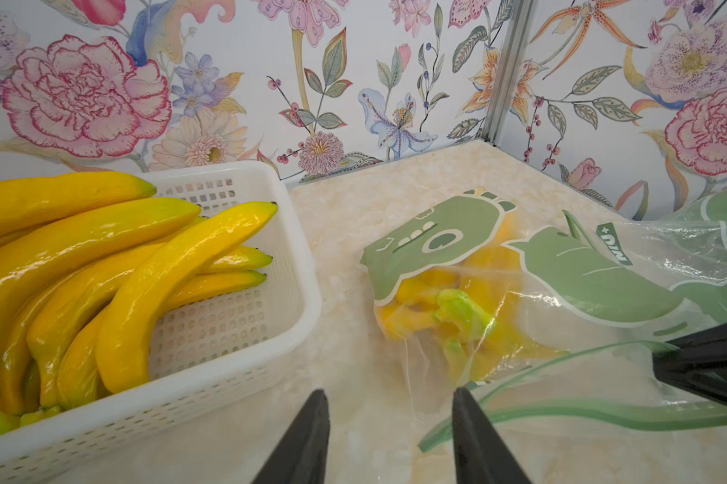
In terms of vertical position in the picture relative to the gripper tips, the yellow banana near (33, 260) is further up.
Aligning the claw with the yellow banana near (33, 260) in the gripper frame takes 26.8 centimeters left and 3.5 centimeters down.
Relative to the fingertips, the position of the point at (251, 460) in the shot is lower.
